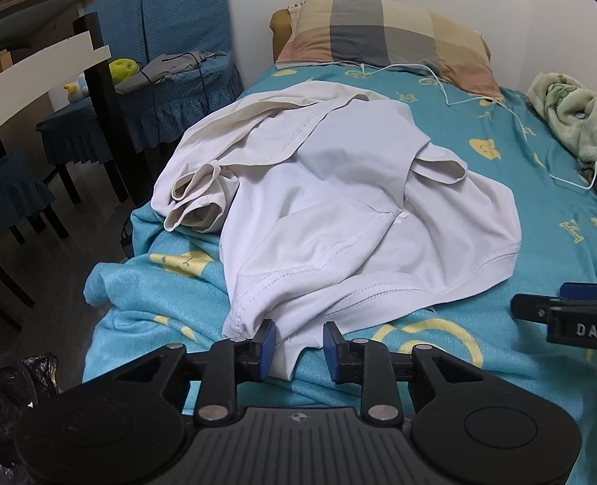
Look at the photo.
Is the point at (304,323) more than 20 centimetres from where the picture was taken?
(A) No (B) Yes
(A) No
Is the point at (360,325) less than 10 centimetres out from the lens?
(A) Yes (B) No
(B) No
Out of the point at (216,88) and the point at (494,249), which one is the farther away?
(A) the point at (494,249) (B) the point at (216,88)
(B) the point at (216,88)
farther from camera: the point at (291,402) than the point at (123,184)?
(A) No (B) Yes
(A) No
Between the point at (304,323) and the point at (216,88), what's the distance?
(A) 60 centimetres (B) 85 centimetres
(B) 85 centimetres
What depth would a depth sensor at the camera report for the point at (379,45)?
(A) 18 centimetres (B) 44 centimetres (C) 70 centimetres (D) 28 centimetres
(C) 70 centimetres
